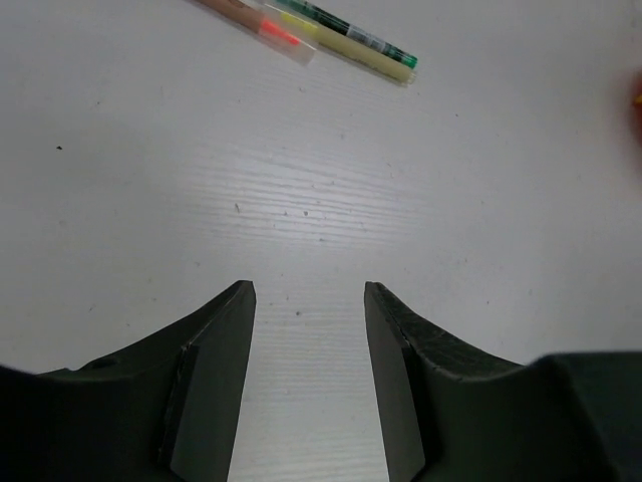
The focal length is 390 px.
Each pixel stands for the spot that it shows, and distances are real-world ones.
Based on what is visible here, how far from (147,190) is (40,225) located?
0.054 meters

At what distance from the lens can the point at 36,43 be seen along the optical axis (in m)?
0.206

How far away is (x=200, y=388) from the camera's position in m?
0.085

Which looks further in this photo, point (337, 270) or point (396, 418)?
point (337, 270)

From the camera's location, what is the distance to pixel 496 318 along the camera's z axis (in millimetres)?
297

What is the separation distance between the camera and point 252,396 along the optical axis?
0.222 metres

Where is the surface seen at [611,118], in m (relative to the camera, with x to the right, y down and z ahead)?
(0.290, -0.128, 0.391)

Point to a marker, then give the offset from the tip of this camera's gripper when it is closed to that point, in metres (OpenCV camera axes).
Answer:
(349, 43), offset (0.024, -0.157, 0.122)

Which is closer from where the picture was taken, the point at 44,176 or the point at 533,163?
the point at 44,176

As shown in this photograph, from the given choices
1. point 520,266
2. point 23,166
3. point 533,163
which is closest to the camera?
point 23,166

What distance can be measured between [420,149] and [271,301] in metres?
0.159

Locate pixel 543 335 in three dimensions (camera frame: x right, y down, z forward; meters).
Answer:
(0.176, 0.072, 0.313)

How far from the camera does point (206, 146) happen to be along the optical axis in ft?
0.762

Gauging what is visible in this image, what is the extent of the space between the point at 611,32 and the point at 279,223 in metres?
0.430

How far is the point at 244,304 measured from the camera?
130mm

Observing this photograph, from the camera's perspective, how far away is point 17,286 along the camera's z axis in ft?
0.617

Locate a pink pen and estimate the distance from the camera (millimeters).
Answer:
(262, 22), 248 millimeters

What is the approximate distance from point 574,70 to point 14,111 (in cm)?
45.3

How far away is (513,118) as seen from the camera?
336mm
